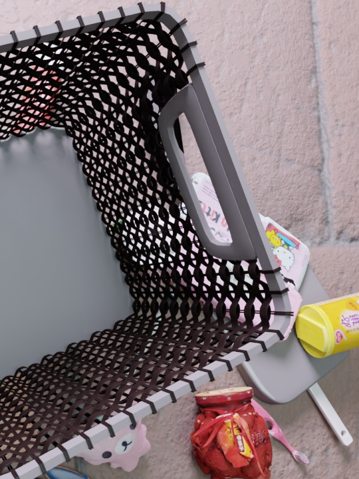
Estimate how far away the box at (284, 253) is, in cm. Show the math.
Edges: (191, 176), (295, 320)
Physical size ≈ 22.2 cm
Apparent size = sqrt((295 - 191)^2 + (320 - 176)^2) = 178 px
Focal length ≈ 610 px
Distance = focal length * physical size / apparent size = 610 * 22.2 / 178 = 76.1 cm
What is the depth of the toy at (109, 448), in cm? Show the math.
Edges: (84, 460), (145, 426)
Physical size ≈ 7.9 cm
Apparent size = sqrt((145 - 84)^2 + (460 - 426)^2) = 70 px
Distance = focal length * physical size / apparent size = 610 * 7.9 / 70 = 68.8 cm
